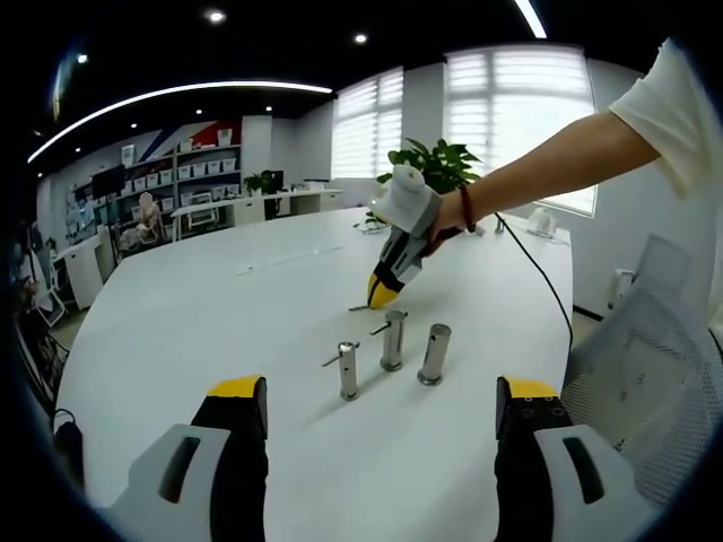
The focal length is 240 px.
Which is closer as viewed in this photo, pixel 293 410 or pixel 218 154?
pixel 293 410

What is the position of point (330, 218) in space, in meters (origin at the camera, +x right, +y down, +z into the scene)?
(-0.219, -0.269, 1.080)

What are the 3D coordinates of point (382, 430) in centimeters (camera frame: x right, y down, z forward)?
(0.4, 13.2, 17.3)

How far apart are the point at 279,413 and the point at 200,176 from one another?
533.3 cm

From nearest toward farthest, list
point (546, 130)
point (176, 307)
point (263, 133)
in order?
point (176, 307)
point (546, 130)
point (263, 133)

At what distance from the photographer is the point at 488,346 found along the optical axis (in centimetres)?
27.7

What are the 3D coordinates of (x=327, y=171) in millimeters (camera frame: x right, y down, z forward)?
(-971, -2030, 4236)

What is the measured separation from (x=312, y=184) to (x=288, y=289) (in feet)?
12.040

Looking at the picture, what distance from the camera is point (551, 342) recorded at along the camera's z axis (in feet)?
0.888

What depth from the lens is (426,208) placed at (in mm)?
269

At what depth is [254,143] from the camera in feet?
13.846

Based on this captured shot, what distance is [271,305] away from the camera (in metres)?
0.354

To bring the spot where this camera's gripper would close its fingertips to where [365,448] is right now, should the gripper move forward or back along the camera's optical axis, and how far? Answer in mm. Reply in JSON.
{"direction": "forward", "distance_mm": 40}

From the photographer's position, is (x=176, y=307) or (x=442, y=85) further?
(x=442, y=85)

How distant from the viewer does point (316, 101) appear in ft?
13.055

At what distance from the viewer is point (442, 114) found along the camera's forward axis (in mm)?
2260

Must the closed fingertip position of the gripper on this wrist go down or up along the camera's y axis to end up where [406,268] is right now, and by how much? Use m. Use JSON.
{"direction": "up", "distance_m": 0.069}

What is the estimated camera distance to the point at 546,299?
392mm

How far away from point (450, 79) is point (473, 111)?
572 mm

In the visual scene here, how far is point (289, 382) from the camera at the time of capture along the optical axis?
0.713ft

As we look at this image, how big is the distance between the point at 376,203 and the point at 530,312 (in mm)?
314

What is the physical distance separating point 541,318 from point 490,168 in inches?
91.57

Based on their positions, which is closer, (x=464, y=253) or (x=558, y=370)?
(x=558, y=370)

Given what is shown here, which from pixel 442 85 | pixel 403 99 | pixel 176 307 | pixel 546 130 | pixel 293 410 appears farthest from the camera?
pixel 403 99

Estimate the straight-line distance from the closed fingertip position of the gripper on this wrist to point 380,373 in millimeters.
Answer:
131

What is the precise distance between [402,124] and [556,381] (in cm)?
328.4

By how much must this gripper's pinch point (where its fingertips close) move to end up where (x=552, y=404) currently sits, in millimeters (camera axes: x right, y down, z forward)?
(69, -5, -47)
